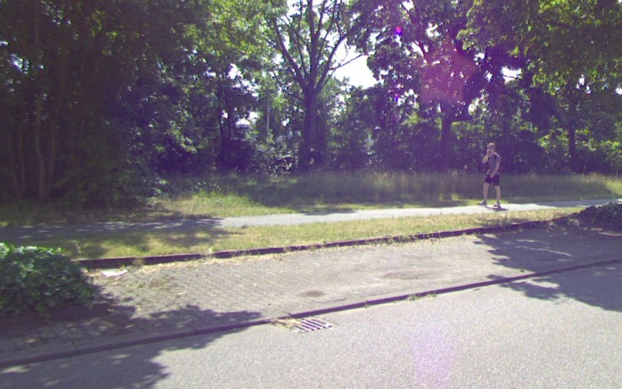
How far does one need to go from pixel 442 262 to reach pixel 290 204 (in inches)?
292

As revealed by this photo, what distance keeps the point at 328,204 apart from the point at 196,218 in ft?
14.2

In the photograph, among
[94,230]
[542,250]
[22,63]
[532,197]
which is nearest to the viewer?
[542,250]

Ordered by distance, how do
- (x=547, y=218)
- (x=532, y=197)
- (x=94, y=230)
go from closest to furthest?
(x=94, y=230) < (x=547, y=218) < (x=532, y=197)

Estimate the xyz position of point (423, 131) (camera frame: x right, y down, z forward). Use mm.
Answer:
(6833, -3664, 37806)

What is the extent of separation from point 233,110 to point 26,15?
15.0m

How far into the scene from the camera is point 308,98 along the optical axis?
98.2ft

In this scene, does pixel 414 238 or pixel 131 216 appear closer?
pixel 414 238

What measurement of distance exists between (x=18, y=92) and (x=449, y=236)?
891 centimetres

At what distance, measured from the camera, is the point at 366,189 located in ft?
61.7

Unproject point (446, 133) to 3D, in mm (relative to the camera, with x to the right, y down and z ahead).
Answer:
(7608, -3272, 34651)

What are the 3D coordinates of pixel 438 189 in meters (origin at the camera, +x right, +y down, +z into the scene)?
(4.16, -0.16, 20.29)

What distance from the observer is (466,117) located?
111ft

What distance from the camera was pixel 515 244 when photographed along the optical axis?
36.6ft

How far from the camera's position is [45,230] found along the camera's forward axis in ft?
36.6

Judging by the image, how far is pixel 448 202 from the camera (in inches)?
724

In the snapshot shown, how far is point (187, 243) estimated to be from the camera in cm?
975

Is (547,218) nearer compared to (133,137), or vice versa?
(547,218)

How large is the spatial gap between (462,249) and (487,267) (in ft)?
4.51

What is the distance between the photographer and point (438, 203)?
706 inches

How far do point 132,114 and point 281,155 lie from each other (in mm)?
12568

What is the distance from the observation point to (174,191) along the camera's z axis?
17557 mm
